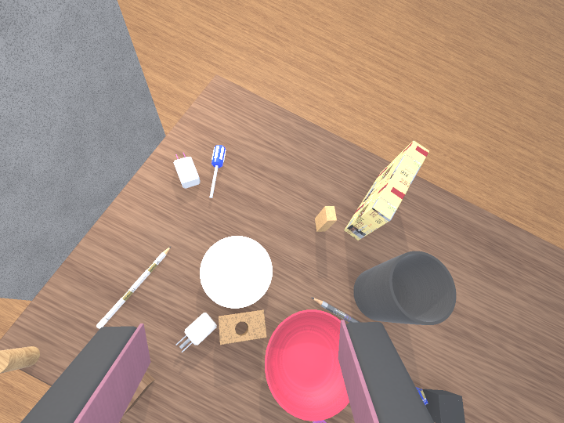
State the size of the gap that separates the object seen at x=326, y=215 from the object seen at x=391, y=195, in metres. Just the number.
0.036

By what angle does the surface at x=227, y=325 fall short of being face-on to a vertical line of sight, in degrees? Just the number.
0

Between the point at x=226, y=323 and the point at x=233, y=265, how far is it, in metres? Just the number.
0.095

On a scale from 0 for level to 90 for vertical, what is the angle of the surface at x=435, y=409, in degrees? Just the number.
90

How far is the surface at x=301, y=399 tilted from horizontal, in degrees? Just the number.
42

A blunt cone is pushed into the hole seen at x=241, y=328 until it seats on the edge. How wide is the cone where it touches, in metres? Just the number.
0.019

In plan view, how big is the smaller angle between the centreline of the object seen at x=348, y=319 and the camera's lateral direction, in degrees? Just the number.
28

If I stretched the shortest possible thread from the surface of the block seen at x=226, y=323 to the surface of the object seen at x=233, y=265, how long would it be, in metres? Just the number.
0.007

